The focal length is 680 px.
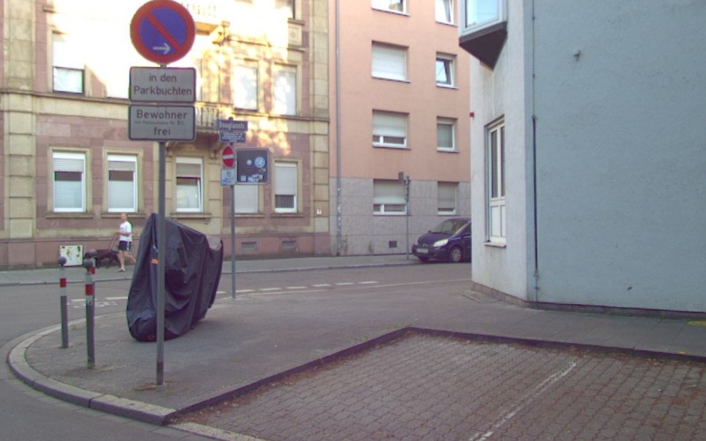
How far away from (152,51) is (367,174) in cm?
2139

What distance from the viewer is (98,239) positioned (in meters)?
20.7

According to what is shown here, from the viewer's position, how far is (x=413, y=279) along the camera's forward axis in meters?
18.7

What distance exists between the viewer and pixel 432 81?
29320mm

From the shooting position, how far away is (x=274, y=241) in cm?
2452

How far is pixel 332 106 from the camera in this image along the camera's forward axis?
26182mm

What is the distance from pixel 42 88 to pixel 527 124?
50.8ft

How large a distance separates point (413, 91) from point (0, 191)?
16593mm

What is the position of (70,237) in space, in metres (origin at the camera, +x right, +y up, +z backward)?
(-8.62, -0.51, -20.25)

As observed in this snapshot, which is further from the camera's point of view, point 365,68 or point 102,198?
point 365,68

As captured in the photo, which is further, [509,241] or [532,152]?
[509,241]

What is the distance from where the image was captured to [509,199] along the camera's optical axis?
11.2m

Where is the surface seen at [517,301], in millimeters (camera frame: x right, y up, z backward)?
(2542, -1217, -10860)

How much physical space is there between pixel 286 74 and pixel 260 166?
1346cm

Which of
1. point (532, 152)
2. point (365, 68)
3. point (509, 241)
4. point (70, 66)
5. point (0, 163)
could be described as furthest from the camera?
point (365, 68)

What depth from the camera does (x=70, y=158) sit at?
2047 centimetres

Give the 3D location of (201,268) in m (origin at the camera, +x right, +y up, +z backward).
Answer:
(-2.01, -0.62, -8.96)

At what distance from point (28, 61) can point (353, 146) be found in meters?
12.2

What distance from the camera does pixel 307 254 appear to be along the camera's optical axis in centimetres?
2542

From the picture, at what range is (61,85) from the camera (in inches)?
805

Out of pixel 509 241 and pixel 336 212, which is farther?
pixel 336 212

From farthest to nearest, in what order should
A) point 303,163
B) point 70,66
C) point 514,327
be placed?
point 303,163
point 70,66
point 514,327

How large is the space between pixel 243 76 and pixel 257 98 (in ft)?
2.84
